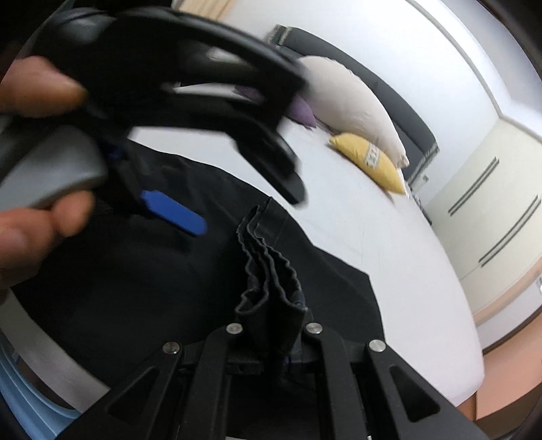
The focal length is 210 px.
Depth-wise, the spot at pixel (318, 110) exceeds the spot at pixel (329, 215) by 64.8 cm.
As the crow flies, the spot at pixel (318, 110) to the spot at pixel (361, 95) is 28.1 cm.
The spot at pixel (387, 132) has a depth from the camera of 95.1 cm.
In this image, the depth of the spot at pixel (328, 204) is roughly 41.6 cm.
